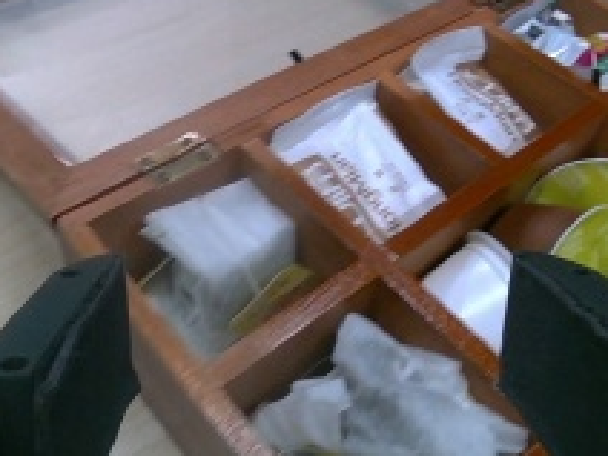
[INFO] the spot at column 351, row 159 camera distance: 220 mm
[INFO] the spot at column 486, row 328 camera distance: 177 mm
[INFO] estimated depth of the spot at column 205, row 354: 174 mm
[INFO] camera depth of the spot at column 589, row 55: 270 mm
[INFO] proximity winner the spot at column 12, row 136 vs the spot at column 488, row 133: The spot at column 12, row 136
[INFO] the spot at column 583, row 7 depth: 296 mm
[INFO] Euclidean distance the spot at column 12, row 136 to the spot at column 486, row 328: 161 mm
